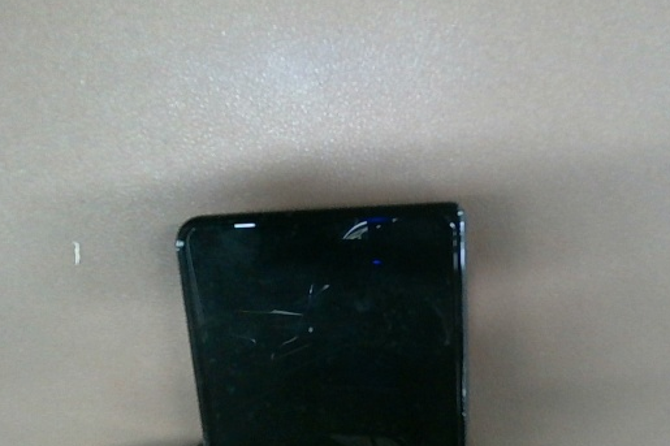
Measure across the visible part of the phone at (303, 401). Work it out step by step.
Actual size: about 6.8 cm
Opposite edges: (200, 405), (465, 397)
Size in the image = sqrt((465 - 200)^2 + (405 - 397)^2) = 265 px
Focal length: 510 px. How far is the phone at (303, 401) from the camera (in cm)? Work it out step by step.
Distance from the camera = focal length * actual size / size in the image = 510 * 6.8 / 265 = 13.1 cm
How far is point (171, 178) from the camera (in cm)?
12.9
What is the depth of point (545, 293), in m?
0.14
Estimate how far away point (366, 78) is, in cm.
12.5
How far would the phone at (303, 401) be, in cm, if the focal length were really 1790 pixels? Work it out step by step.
Distance from the camera = focal length * actual size / size in the image = 1790 * 6.8 / 265 = 45.9 cm
